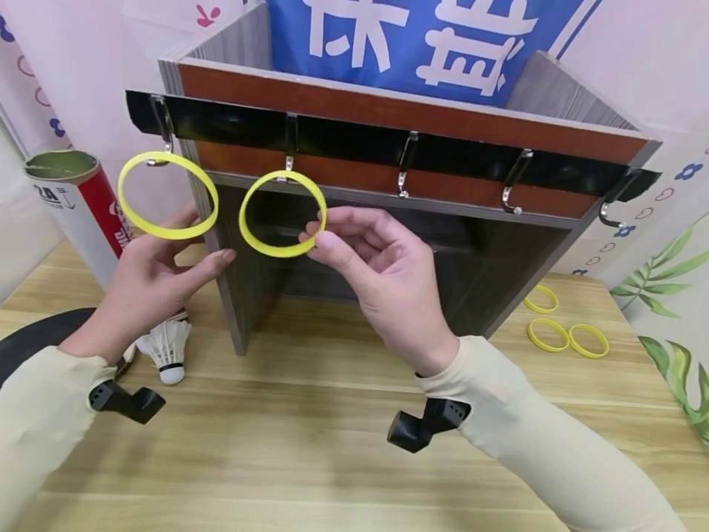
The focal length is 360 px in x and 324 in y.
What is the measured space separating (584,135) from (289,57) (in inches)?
13.94

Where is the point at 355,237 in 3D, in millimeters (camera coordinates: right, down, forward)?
(1, -26, 290)

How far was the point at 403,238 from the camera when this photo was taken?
0.257 m

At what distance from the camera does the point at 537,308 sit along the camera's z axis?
628 millimetres

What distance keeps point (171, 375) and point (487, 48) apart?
1.874ft

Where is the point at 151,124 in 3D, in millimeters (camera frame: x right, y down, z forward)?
(-129, -100, 232)

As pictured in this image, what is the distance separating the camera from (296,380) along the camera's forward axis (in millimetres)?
478

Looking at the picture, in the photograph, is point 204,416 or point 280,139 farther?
point 204,416

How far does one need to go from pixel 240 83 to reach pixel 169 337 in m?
0.362

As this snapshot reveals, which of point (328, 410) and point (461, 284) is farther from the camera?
point (461, 284)

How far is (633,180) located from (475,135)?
4.88 inches

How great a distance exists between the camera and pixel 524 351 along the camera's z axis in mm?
562

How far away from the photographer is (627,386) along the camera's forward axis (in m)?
0.538

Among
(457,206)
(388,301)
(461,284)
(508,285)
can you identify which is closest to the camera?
(388,301)

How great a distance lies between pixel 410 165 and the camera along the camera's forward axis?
25.0 centimetres

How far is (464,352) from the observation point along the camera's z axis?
0.817ft

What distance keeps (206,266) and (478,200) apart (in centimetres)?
23.7

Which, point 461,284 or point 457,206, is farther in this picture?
point 461,284

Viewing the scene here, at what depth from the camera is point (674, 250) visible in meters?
0.584

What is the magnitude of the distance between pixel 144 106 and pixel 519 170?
0.816 ft

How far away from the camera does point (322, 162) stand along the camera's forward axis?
0.863 ft

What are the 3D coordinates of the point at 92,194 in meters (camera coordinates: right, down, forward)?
(-0.296, -0.090, 0.414)

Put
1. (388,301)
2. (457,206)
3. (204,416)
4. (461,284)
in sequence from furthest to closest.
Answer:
(461,284), (204,416), (457,206), (388,301)
